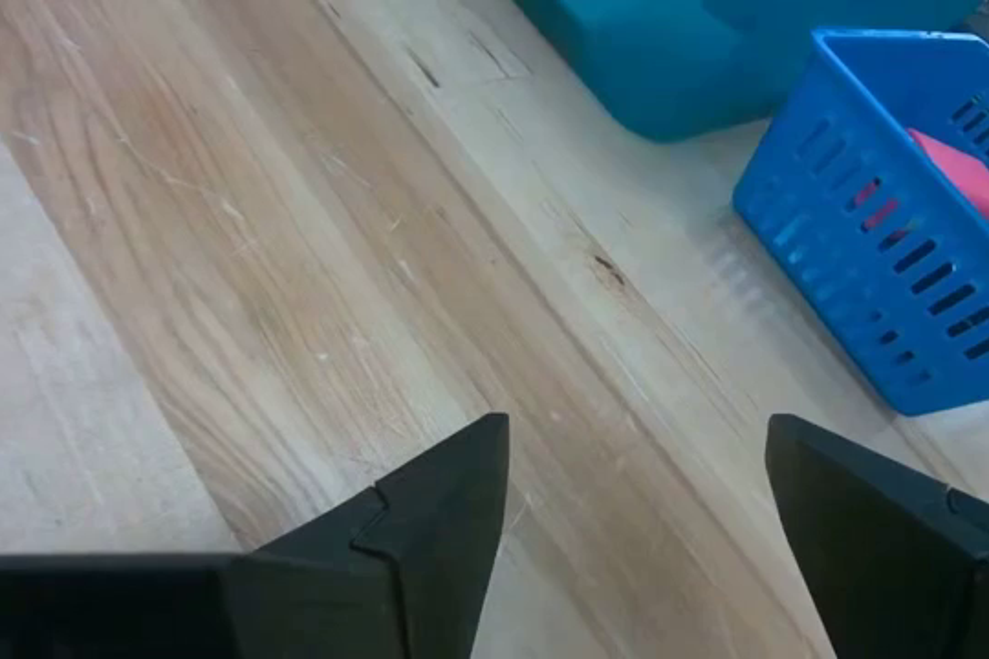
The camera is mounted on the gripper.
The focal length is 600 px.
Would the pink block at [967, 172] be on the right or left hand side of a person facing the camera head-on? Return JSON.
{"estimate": "left"}
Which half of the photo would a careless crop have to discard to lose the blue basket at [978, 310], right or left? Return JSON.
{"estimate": "right"}
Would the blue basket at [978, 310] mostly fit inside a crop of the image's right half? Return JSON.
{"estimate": "yes"}
